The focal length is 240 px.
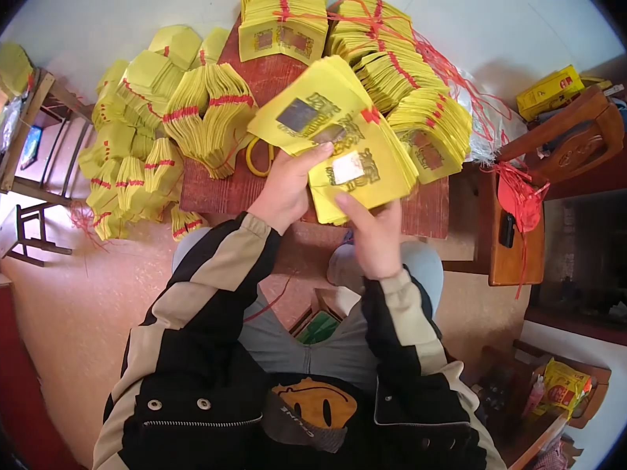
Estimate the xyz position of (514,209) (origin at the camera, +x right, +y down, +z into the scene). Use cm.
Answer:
(67.2, -8.6, 59.1)

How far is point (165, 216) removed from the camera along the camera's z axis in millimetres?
862

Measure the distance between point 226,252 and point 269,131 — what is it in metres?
0.16

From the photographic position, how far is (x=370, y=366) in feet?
1.36

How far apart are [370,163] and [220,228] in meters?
0.21

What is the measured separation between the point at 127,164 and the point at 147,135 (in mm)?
273

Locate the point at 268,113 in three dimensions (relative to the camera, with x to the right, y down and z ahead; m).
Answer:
(-0.053, -0.147, 0.260)

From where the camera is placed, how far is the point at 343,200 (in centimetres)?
29.5

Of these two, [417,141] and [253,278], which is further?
[417,141]

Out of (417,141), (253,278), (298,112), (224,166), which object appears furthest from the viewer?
(417,141)

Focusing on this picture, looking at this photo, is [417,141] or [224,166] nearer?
[224,166]

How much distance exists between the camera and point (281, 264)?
897mm

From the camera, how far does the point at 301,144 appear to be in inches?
12.55

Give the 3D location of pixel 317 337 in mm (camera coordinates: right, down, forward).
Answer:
(10, 262, 578)

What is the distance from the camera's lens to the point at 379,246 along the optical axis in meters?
0.30

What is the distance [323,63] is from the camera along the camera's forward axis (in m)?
0.21

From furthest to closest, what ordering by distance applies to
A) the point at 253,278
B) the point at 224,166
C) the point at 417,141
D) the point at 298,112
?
the point at 417,141, the point at 224,166, the point at 253,278, the point at 298,112

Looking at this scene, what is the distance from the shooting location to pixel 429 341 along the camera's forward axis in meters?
0.30

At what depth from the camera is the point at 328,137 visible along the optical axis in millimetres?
315

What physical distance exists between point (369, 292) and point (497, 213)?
0.60 m

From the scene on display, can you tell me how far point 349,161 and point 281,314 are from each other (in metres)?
0.76

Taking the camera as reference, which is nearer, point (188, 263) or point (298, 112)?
point (298, 112)

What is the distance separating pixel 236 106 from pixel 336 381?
0.50 m
